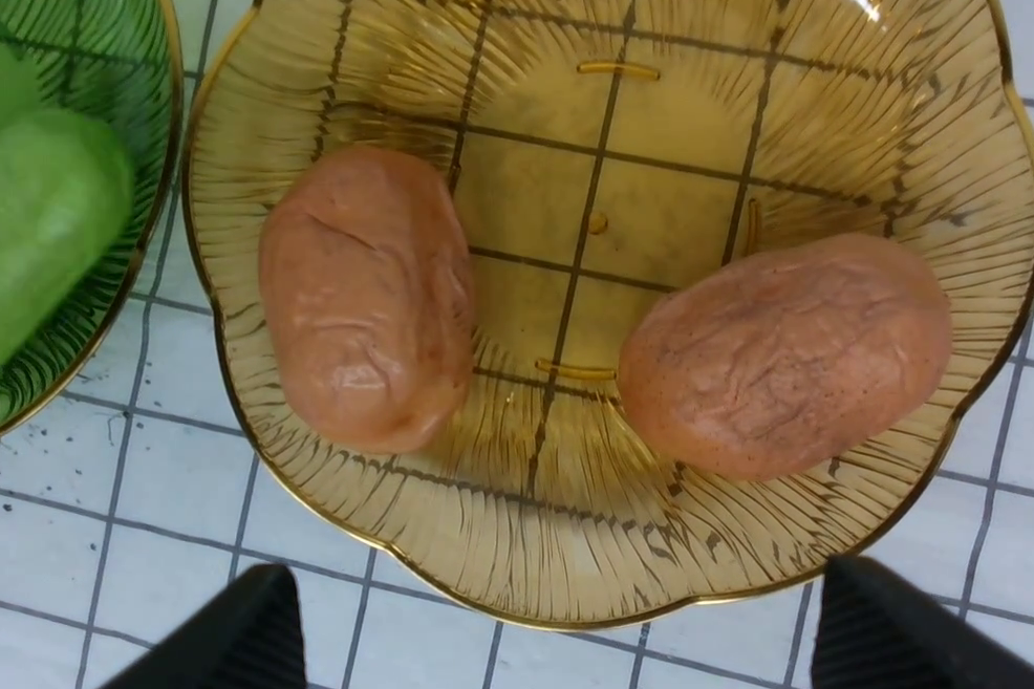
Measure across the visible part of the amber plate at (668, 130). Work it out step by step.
Actual span ≈ 24.6 cm
Edge pixels: (213, 308), (1029, 308)
Span in pixels = 1029 - 213 = 816 px
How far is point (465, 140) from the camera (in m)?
0.328
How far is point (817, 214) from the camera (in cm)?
31.4
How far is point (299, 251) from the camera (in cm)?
27.2
